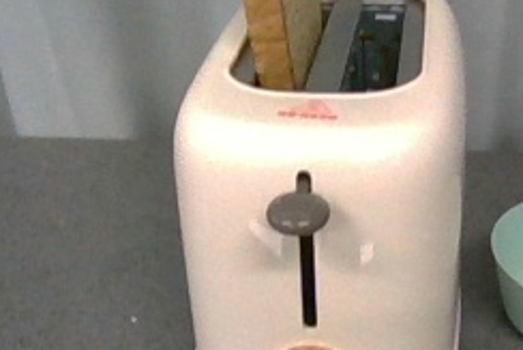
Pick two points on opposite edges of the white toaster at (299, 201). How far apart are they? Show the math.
True span ≈ 12.0 cm
Opposite edges: (178, 201), (459, 201)
Apparent span = 459 - 178 = 281 px
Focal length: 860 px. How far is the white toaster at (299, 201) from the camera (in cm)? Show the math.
Depth = focal length * true span / apparent span = 860 * 12.0 / 281 = 36.7 cm
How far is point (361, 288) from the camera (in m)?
0.36
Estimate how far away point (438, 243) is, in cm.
37.1
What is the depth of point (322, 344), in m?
0.38
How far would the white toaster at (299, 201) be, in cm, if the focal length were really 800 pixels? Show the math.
Depth = focal length * true span / apparent span = 800 * 12.0 / 281 = 34.2 cm
